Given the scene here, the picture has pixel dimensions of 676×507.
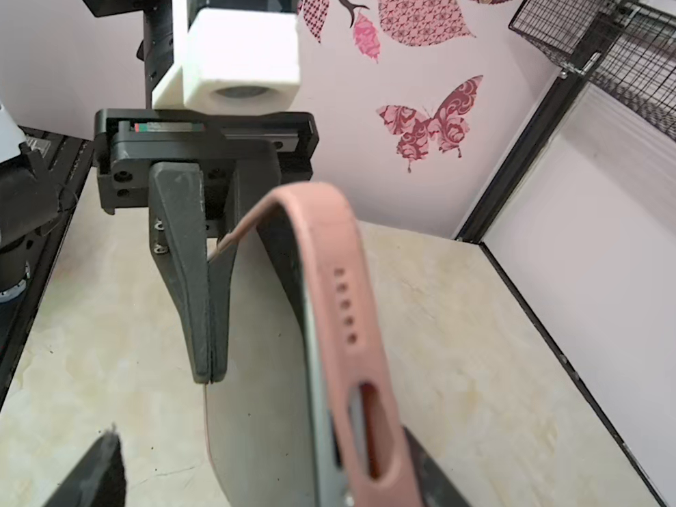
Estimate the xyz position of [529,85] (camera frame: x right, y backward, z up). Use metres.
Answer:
(0.313, -0.822, 0.271)

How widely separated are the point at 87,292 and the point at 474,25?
0.66m

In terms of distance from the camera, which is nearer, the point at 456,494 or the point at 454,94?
the point at 456,494

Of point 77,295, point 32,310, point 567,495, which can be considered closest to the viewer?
point 32,310

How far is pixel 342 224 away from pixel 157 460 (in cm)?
40.3

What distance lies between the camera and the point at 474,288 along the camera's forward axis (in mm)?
816

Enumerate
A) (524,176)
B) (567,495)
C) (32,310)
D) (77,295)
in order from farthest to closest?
(524,176), (567,495), (77,295), (32,310)

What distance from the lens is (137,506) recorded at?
1.217 feet

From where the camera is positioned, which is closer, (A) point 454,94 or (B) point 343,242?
(B) point 343,242

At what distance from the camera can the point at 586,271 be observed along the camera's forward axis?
0.79m

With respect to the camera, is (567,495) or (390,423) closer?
(390,423)

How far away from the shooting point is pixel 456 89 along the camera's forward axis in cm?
79.2

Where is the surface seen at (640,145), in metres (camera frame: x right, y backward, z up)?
(0.420, -0.739, 0.152)

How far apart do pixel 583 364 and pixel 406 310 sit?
27.9cm

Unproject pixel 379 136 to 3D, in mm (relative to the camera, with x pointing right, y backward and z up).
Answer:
(66, -813, 195)

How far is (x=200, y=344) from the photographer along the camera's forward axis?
174mm

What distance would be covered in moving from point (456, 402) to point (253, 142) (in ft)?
1.63

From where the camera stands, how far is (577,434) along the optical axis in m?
0.66

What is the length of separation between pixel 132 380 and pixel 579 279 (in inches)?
26.42

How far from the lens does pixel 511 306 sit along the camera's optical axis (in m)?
0.82

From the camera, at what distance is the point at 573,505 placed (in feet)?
1.89

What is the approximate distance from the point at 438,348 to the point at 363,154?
1.098 ft

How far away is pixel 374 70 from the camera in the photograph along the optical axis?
2.406 ft
